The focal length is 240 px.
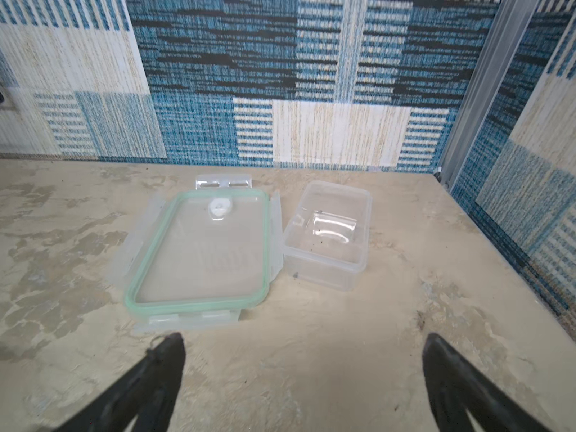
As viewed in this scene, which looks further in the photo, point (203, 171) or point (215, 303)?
point (203, 171)

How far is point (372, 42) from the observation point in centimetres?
38.1

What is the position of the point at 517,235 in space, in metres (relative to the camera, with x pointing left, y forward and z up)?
(-0.344, 0.341, -0.027)

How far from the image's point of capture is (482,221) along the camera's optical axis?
40.7cm

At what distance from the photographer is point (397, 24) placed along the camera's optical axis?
0.365 metres

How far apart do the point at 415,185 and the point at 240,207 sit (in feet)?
1.022

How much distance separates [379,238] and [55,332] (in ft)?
1.150

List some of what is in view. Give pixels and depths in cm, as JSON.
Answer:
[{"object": "green-rimmed lid", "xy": [202, 253], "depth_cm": 30.2}, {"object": "small tub", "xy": [327, 235], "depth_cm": 32.7}]

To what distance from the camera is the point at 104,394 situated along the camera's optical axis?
0.233 ft

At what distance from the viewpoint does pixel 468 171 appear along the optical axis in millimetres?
436

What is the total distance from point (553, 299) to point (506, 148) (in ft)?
0.694

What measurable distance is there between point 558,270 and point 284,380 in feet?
1.171

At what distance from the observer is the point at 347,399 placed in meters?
0.189

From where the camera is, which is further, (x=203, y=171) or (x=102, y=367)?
(x=203, y=171)

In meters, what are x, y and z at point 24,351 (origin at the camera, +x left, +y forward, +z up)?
(0.219, 0.219, -0.105)

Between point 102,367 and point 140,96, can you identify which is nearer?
point 102,367

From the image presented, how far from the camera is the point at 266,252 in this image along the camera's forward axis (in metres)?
0.303

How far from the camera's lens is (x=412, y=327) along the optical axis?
232mm
